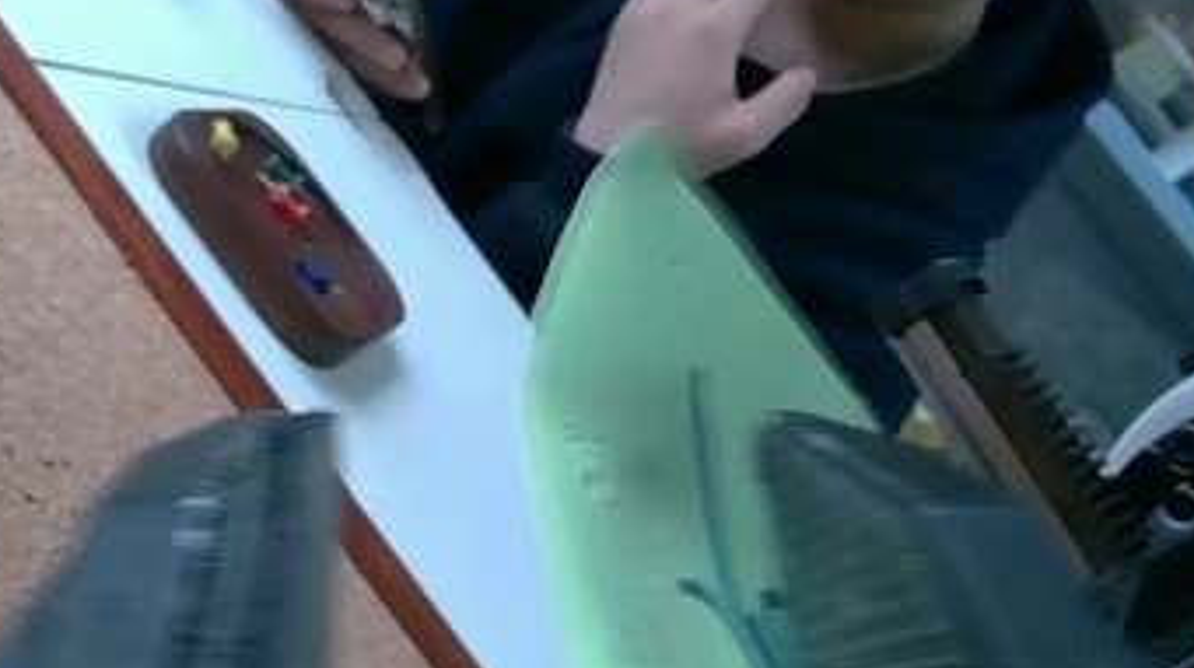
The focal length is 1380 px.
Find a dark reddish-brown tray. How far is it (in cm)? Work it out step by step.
Pixel: (306, 271)
Edge pixels: (189, 113), (363, 346)
Apparent size = √((363 − 189)² + (346 − 113)²) = 291 px
Actual size ≈ 8.5 cm
Distance = focal length × actual size ÷ apparent size = 1380 × 8.5 ÷ 291 = 40.3 cm
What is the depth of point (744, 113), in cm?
67.3
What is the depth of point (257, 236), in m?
0.38
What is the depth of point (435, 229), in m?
0.64
